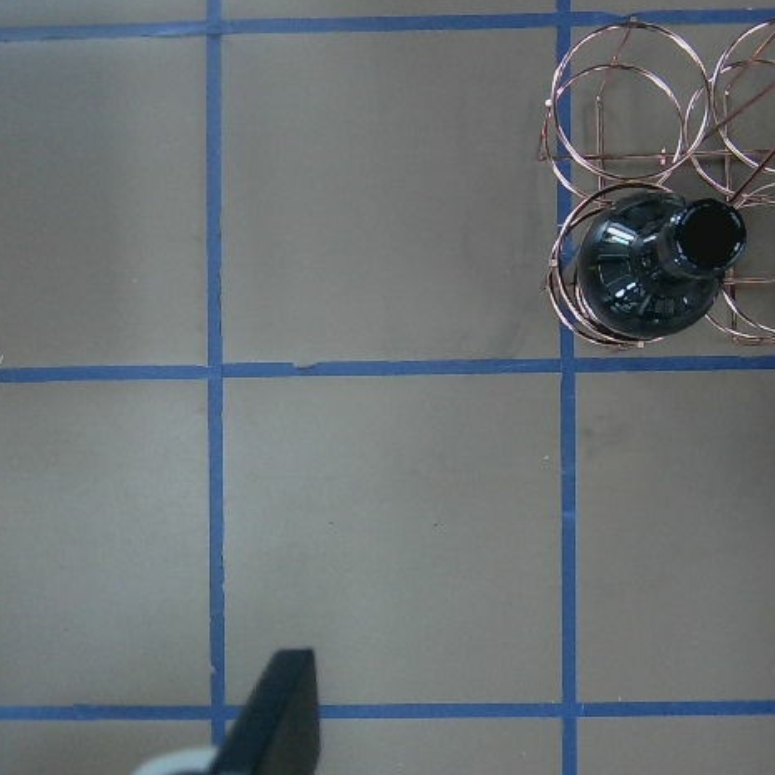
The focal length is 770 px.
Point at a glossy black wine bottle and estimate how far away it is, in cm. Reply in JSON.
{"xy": [657, 251], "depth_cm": 31.6}
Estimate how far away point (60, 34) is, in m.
0.533
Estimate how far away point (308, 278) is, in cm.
53.3
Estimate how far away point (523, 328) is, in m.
0.532
